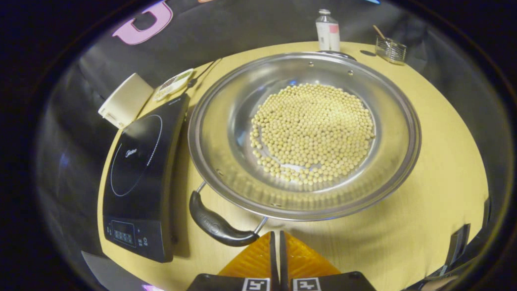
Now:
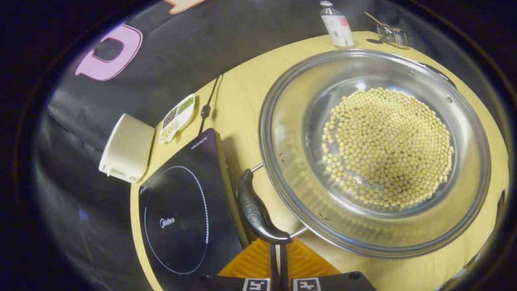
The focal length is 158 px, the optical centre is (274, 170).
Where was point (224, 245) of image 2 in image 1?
[154, 166]
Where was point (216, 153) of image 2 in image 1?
[178, 109]
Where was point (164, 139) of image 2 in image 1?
[156, 98]
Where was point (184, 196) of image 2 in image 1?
[148, 134]
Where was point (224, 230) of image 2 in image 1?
[158, 156]
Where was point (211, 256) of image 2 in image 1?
[143, 175]
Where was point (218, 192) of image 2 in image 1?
[167, 132]
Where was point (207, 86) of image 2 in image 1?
[205, 65]
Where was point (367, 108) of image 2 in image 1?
[300, 96]
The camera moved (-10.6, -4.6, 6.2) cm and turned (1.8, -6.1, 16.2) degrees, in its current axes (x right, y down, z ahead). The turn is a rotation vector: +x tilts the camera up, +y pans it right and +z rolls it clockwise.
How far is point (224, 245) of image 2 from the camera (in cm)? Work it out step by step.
In image 1: (154, 166)
Lens distortion: too large to triangulate
Depth by eye ≈ 15.5 cm
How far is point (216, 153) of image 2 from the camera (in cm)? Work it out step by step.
In image 1: (178, 109)
Lens distortion: too large to triangulate
Depth by eye ≈ 20.5 cm
